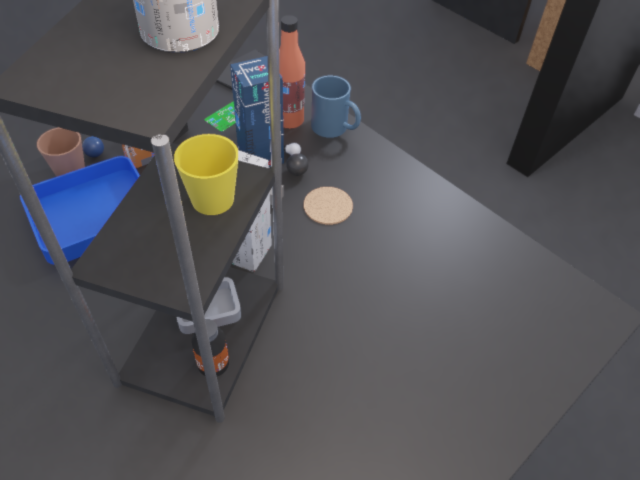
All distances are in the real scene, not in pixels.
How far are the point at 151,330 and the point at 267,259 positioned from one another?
231 millimetres

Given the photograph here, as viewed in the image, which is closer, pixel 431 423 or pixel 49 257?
pixel 431 423

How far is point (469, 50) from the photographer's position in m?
2.848

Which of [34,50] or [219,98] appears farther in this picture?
[219,98]

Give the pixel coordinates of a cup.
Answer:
[204,163]

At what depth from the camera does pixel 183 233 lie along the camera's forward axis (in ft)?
1.885

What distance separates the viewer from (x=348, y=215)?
1154 millimetres

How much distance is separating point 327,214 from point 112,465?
0.549 m

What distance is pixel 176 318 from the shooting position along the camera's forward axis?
3.245ft

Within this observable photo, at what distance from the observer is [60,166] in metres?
1.148

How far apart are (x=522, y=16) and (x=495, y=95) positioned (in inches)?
16.99

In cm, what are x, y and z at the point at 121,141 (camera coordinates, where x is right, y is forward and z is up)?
(-16.1, 51.0, 8.0)

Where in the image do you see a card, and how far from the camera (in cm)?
[223, 117], 131.9 cm

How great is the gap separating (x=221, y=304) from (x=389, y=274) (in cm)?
28.9

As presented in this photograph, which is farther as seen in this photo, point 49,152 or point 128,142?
point 49,152

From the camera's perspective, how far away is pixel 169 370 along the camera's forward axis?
36.70 inches

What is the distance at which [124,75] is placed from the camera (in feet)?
1.783

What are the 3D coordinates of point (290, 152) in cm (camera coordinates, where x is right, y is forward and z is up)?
(-5.8, 124.0, 17.2)

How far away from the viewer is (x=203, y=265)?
737 millimetres
